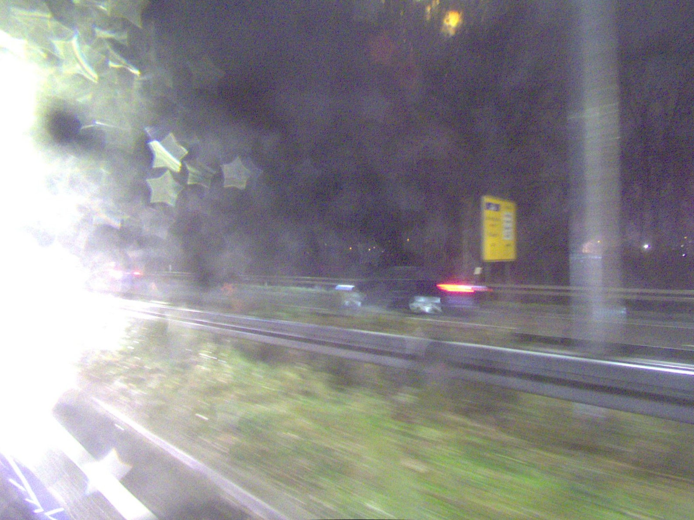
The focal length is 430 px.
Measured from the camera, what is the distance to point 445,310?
11626 millimetres

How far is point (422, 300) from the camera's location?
1206 centimetres

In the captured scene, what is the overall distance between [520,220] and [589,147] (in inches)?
555

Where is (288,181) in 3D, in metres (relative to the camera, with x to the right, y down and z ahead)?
(-9.61, -12.64, 71.84)

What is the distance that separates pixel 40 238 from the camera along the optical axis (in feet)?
250

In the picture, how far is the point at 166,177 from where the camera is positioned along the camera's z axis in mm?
77446

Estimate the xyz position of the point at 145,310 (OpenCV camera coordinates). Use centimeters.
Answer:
(-338, 82, 743)

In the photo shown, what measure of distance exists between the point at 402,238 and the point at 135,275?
18.2 m

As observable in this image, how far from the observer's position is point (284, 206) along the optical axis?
197ft

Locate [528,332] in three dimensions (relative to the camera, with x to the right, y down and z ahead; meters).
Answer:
(3.74, 1.44, 8.77)

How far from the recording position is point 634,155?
3179 cm

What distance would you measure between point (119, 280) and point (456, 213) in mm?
21964

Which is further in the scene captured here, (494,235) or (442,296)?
(494,235)

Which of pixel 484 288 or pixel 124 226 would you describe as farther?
pixel 124 226

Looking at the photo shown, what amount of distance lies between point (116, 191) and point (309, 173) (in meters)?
30.0

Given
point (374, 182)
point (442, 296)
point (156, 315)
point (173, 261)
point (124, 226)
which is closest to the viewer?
point (156, 315)

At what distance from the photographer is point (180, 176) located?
7846 cm

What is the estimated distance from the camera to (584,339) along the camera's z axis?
7.96 metres

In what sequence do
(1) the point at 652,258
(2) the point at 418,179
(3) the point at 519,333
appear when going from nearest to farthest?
(3) the point at 519,333 → (1) the point at 652,258 → (2) the point at 418,179

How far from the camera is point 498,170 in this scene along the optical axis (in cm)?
2601

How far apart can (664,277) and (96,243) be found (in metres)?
61.1

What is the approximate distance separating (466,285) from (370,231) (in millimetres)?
26926

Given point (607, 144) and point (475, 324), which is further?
point (475, 324)
